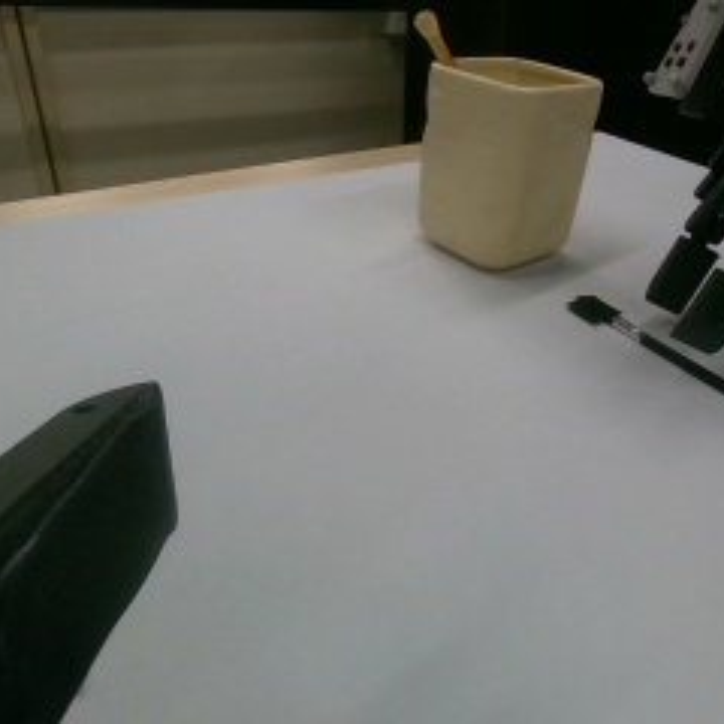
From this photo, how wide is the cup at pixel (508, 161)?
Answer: 9.7 centimeters.
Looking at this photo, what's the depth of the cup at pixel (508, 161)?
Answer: 36.3 centimeters.
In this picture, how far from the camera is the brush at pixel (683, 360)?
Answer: 33.9 centimeters.
